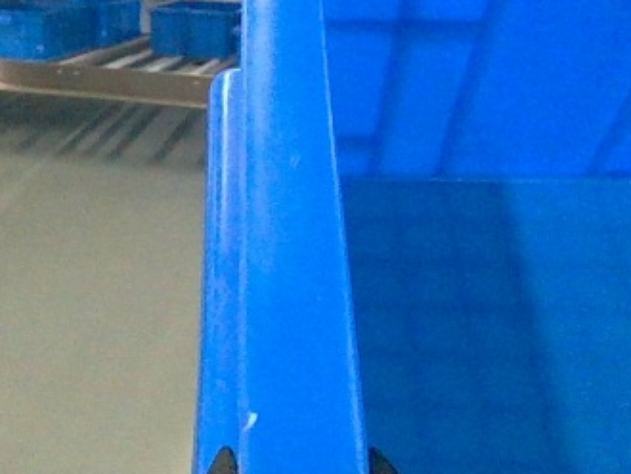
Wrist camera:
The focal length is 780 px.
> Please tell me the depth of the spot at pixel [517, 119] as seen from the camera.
Depth: 30.4cm.
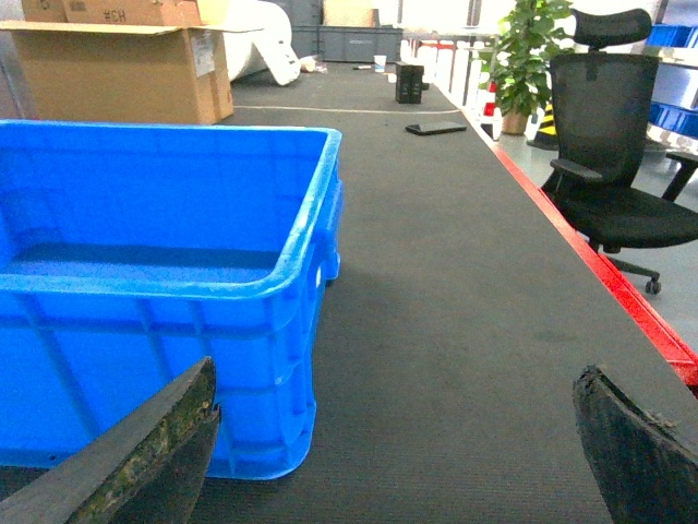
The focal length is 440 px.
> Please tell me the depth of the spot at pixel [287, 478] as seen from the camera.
Depth: 32.1cm.
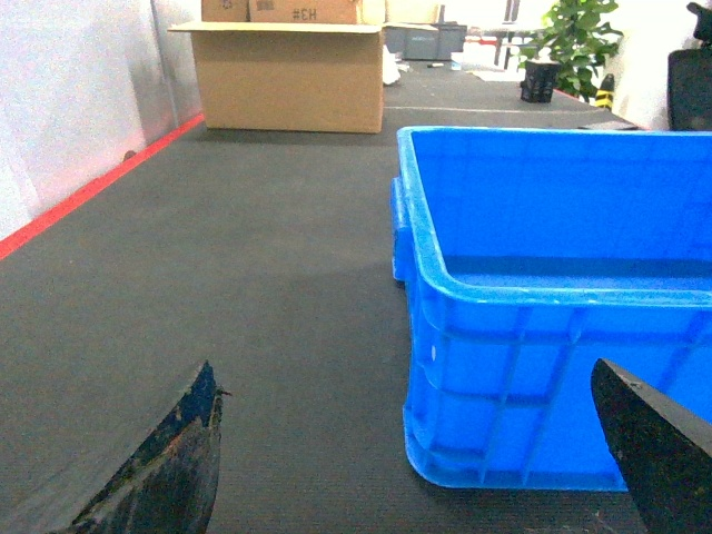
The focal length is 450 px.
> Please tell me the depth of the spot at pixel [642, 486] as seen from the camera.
Depth: 8.7cm.
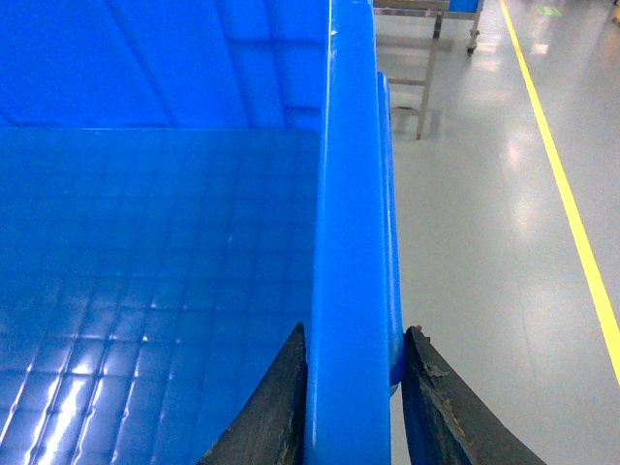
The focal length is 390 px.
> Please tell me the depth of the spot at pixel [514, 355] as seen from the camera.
Depth: 113.5cm.
